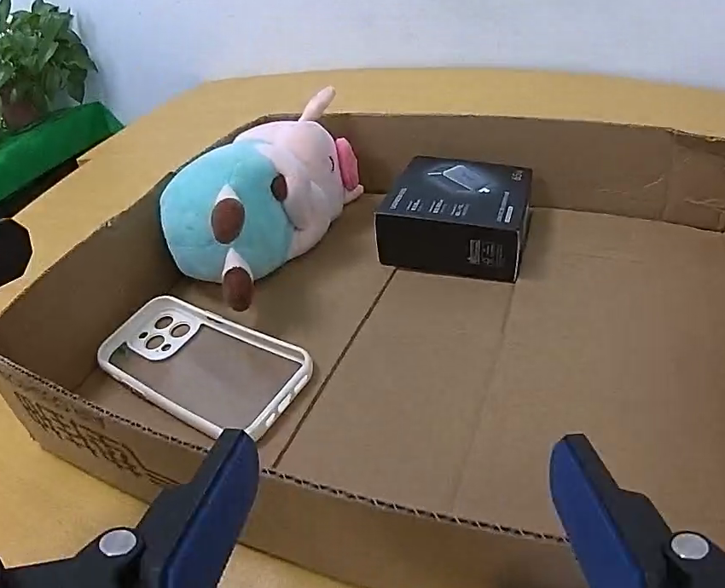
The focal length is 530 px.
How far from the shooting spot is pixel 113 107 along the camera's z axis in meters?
1.196

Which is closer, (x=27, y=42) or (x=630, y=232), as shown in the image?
(x=630, y=232)

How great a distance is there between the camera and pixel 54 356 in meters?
0.306

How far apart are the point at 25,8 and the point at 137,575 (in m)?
1.594

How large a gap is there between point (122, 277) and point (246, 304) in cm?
10.8

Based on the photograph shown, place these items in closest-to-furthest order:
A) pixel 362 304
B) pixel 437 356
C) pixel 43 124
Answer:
pixel 437 356 < pixel 362 304 < pixel 43 124

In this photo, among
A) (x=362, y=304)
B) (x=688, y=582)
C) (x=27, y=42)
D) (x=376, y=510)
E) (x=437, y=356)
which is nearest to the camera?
(x=688, y=582)

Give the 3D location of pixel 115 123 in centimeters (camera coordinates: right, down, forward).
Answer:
(-65.5, -44.5, 122.1)

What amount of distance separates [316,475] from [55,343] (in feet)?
0.646

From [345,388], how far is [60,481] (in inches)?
7.55

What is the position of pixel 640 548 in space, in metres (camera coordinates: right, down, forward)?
(0.044, 0.041, 0.068)

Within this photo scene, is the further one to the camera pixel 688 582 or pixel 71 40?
pixel 71 40

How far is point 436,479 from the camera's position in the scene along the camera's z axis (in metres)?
0.244

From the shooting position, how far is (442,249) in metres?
0.361

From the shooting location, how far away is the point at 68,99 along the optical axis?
3.698ft

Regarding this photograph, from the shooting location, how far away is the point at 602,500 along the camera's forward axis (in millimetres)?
82

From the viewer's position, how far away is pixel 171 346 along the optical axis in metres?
0.346

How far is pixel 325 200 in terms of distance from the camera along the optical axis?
396mm

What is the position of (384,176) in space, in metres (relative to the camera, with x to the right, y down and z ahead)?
(0.019, -0.107, 0.473)

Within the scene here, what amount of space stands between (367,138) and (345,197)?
2.34 inches

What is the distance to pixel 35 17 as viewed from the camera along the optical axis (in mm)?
972

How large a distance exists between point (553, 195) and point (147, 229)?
33.1cm

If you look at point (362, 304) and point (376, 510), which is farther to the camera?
point (362, 304)
